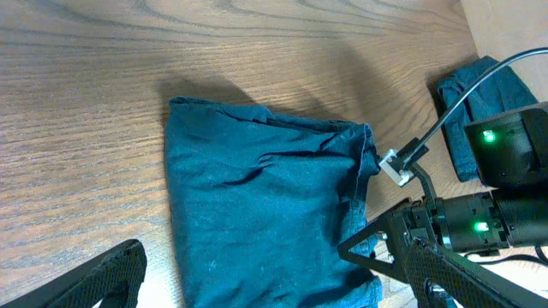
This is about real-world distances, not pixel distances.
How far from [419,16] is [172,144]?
0.61m

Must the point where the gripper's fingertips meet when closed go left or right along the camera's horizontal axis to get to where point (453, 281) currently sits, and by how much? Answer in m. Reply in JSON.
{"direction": "right", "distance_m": 0.046}

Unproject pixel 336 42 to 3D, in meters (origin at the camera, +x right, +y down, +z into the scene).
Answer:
(0.101, -0.187, 0.461)

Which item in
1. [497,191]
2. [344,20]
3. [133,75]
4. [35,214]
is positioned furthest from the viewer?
[344,20]

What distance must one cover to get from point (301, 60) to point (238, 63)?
10.6cm

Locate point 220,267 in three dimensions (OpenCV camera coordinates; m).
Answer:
(-0.053, 0.107, 0.261)

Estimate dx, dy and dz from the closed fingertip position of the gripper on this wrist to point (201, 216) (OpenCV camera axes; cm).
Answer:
(-7.1, 2.6, 17.2)

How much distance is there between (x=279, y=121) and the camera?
312 millimetres

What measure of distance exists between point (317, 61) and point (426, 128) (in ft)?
0.90

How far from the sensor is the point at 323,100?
0.42 metres

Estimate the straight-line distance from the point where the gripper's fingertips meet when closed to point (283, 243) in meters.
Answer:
0.22

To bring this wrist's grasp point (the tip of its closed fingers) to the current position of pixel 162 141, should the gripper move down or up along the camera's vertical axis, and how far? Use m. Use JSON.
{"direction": "up", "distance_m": 0.047}

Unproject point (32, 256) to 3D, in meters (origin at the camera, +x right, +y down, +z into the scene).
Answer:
(-0.205, 0.086, 0.231)

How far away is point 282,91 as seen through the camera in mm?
388

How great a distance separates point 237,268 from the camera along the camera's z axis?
0.27m

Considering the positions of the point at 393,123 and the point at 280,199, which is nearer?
the point at 280,199

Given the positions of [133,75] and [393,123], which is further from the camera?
[393,123]

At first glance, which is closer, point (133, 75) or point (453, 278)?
point (453, 278)

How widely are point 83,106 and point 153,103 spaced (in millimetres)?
64

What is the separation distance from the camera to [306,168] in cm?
33.2

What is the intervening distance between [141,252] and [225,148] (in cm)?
19.4

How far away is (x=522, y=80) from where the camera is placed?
65.5 centimetres

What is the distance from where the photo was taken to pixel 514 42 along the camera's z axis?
656 mm

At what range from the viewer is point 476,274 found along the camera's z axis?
6.5cm

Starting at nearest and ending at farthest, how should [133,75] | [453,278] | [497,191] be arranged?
[453,278] → [497,191] → [133,75]

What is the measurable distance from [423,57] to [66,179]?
0.65m

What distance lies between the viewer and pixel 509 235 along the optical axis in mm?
246
